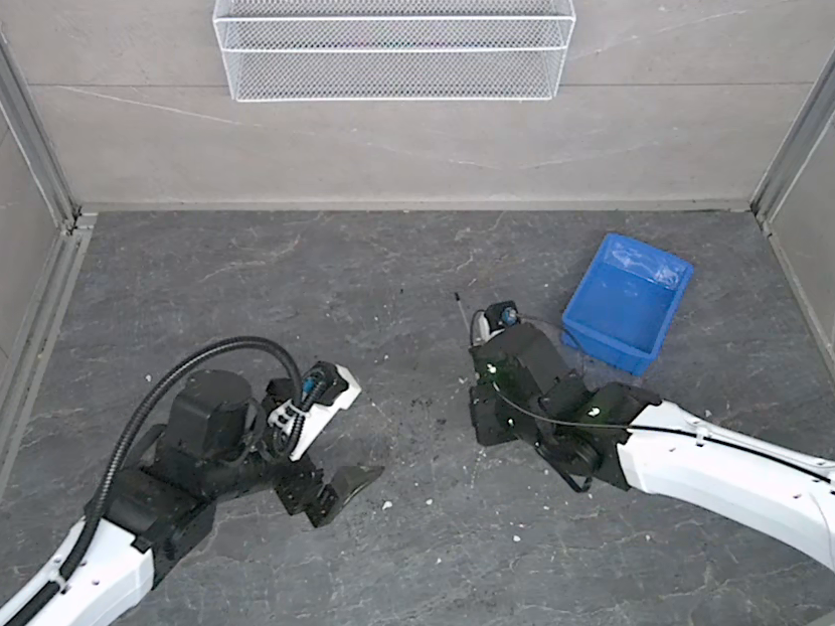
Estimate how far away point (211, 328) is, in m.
1.08
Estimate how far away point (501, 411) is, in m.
0.76
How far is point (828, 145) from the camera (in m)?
1.12
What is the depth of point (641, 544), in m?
0.88
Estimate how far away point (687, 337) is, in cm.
107.8
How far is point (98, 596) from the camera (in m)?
0.51
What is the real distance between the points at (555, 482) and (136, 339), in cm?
61.8
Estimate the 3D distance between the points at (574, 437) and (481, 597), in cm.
31.4
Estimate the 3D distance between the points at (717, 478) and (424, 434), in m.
0.48
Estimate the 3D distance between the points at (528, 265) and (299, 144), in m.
0.42
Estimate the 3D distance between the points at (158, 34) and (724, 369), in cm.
92.6
